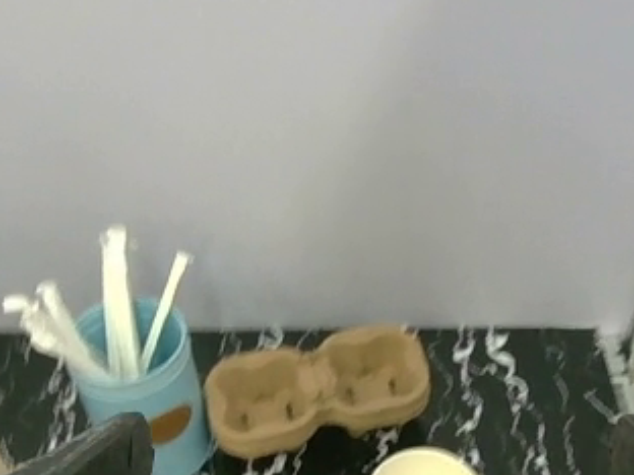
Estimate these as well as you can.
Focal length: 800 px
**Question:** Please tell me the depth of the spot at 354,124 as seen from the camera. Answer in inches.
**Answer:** 29.3

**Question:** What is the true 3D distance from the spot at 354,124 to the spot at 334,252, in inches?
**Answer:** 6.1

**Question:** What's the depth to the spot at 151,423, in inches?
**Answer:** 27.9

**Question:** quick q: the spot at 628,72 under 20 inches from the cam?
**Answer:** No

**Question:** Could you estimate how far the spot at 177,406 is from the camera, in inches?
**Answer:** 28.2

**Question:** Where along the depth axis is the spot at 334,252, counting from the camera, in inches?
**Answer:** 33.2

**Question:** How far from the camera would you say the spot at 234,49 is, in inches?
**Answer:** 27.8

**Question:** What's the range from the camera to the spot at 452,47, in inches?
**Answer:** 27.3

